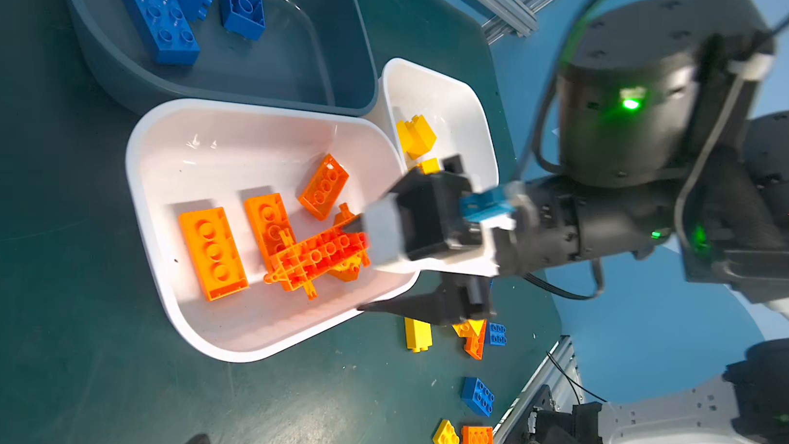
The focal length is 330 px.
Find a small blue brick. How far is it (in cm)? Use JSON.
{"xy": [476, 396], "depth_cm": 46.0}
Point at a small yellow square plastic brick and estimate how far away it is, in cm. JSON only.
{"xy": [447, 438], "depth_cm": 41.6}
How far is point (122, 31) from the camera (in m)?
0.24
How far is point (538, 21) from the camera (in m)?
0.71
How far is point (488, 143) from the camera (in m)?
0.52
